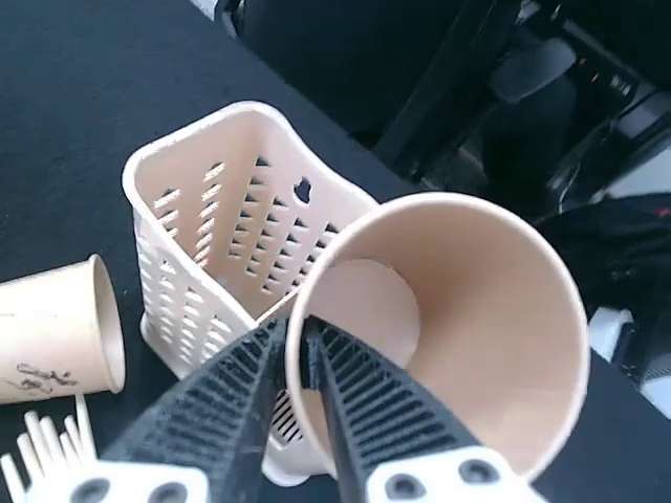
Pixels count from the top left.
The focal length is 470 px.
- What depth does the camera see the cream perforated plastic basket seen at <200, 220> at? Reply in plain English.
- From the viewpoint of this photo, the cream perforated plastic basket seen at <200, 220> is 235 mm away.
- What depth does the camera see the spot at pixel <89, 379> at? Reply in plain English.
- From the viewpoint of this photo, the spot at pixel <89, 379> is 230 mm away.
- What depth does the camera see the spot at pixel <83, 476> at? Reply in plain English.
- From the viewpoint of this photo, the spot at pixel <83, 476> is 73 mm away.
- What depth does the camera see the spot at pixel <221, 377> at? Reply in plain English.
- From the viewpoint of this photo, the spot at pixel <221, 377> is 100 mm away.
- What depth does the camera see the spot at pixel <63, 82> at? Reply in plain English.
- From the viewpoint of this photo, the spot at pixel <63, 82> is 339 mm away.
